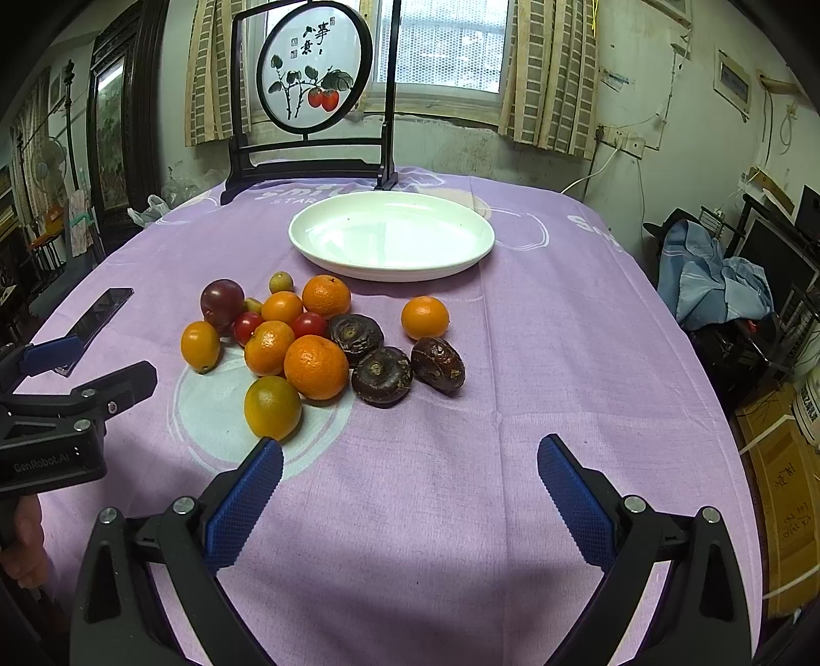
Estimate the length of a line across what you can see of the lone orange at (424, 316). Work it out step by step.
Physical span ≈ 4.0 cm
Edge pixels: (400, 320), (449, 314)
Apparent span = √((449 - 400)² + (320 - 314)²) = 49 px
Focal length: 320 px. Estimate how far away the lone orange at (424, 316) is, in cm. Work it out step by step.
Depth = focal length · physical span / apparent span = 320 · 4.0 / 49 = 26.1 cm
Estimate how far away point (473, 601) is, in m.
0.125
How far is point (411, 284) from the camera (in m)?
0.328
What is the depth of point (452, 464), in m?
0.187
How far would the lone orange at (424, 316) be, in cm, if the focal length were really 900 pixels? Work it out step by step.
Depth = focal length · physical span / apparent span = 900 · 4.0 / 49 = 73.5 cm
